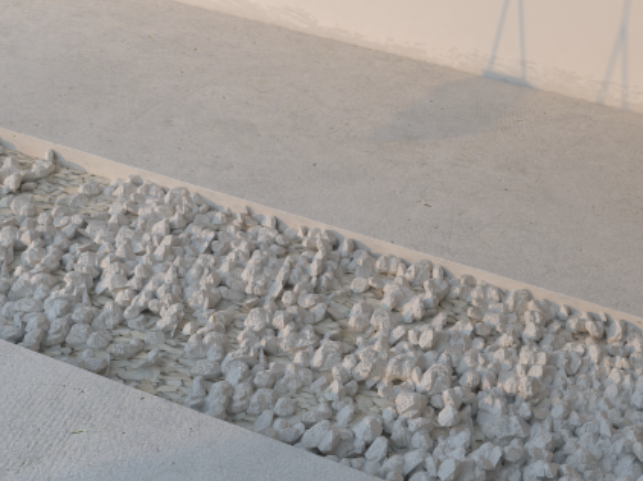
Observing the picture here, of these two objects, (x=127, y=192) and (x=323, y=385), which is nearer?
(x=323, y=385)

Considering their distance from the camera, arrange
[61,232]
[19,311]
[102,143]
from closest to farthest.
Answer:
[19,311]
[61,232]
[102,143]

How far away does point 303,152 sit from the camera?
11.4ft

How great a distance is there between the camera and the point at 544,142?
141 inches

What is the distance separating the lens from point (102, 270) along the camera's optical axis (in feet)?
9.74

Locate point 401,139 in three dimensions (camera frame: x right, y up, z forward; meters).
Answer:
(0.21, 0.27, 3.56)

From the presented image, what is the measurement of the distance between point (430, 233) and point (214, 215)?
526 millimetres

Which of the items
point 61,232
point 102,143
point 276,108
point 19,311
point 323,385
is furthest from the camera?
point 276,108

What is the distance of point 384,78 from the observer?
3.94 meters

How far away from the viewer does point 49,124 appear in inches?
141

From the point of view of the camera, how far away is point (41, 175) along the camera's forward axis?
134 inches

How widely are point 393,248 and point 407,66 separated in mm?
1127

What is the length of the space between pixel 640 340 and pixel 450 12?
60.2 inches

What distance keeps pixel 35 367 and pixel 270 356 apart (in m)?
0.48

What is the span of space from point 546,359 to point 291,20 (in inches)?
76.5

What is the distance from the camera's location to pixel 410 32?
4.06m

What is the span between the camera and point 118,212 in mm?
3235

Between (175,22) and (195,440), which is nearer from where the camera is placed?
(195,440)

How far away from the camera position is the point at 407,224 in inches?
123

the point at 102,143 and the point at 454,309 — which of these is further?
the point at 102,143

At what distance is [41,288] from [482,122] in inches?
53.6

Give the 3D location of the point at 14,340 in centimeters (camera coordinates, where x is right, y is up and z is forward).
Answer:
(-61, -20, 272)

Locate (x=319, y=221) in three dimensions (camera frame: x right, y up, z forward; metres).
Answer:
(0.00, 0.04, 3.13)
